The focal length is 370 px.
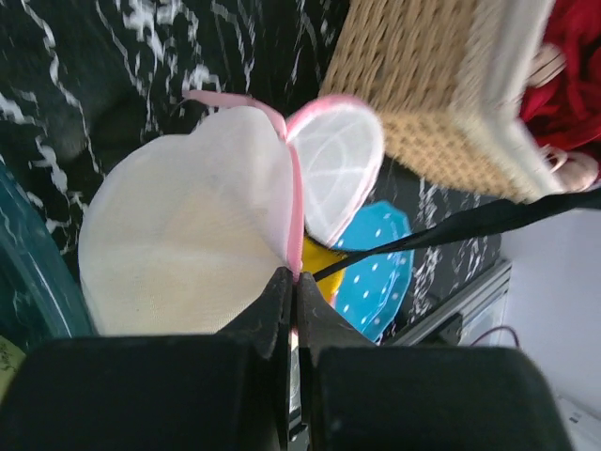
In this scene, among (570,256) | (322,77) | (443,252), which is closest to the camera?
(322,77)

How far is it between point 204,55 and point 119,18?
6.0 cm

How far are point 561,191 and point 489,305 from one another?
1.716ft

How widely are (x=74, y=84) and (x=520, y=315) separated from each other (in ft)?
3.03

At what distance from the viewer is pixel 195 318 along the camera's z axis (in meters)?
0.15

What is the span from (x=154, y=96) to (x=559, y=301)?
2.752 feet

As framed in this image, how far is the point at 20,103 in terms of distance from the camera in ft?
0.71

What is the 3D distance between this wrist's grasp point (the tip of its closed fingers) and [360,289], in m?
0.32

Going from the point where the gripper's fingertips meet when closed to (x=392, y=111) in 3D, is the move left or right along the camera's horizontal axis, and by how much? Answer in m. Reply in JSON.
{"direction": "right", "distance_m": 0.073}

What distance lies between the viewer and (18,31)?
20.8 centimetres

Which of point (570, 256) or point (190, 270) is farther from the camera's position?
point (570, 256)

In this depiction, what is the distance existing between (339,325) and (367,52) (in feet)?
0.97

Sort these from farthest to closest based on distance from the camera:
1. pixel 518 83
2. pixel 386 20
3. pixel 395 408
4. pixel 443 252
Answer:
pixel 443 252
pixel 386 20
pixel 518 83
pixel 395 408

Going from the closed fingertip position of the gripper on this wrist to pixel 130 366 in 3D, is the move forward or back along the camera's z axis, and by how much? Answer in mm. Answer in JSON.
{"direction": "back", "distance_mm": 116}

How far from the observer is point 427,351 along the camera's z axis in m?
0.04

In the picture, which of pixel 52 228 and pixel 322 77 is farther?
pixel 322 77

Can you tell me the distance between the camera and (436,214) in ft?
1.79

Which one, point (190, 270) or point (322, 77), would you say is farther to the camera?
point (322, 77)

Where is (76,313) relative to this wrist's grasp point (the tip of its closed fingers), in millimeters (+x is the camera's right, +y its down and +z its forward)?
(-118, 25, 43)

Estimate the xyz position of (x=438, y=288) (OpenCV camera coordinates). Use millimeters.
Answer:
(228, 100, 612)

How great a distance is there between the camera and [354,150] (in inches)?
8.79

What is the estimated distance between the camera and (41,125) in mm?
225

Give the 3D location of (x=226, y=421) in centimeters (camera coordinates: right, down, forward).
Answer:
(-0.7, 1.7, 3.2)

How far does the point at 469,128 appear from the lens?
249 mm

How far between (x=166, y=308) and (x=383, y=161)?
0.34m

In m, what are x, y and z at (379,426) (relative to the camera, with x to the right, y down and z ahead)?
(0.007, 0.017, 0.031)

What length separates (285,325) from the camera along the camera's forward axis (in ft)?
0.30
